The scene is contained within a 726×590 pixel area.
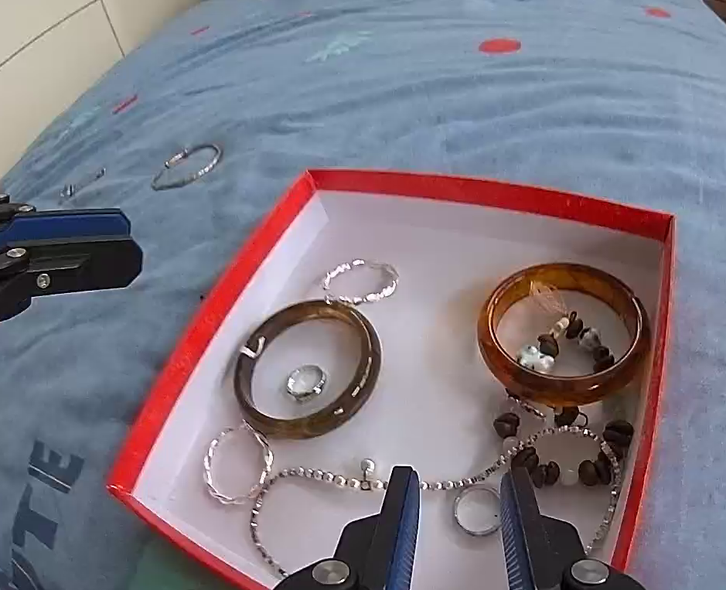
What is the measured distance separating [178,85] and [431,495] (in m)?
0.647

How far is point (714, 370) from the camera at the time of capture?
0.533ft

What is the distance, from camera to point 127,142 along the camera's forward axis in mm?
513

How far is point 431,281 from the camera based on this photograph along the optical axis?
241mm

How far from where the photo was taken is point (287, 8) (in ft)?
2.574

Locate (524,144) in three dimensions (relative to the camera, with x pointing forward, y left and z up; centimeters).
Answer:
(29.9, -10.4, 10.4)

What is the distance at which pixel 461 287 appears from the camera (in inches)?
9.17

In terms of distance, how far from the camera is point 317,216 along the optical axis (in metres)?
0.289

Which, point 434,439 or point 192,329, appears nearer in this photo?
point 434,439

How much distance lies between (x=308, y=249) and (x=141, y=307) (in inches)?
4.70

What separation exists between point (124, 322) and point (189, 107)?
1.083ft

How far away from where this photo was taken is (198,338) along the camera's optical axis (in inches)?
9.02

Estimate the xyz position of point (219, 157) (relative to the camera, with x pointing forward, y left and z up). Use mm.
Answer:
(399, 130, 122)

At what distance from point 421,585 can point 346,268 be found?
16.8 centimetres

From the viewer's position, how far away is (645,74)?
34.4 centimetres

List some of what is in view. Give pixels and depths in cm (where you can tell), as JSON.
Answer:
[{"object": "silver chain", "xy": [324, 473]}, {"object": "amber bangle", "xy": [633, 342]}, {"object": "dark brown bangle", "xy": [363, 365]}, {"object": "red box", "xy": [486, 191], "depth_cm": 22.6}, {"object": "silver bangle", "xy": [212, 156]}, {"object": "bead bracelet", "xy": [602, 442]}]

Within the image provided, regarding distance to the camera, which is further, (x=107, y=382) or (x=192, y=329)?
(x=107, y=382)

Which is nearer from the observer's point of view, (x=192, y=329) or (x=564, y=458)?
(x=564, y=458)
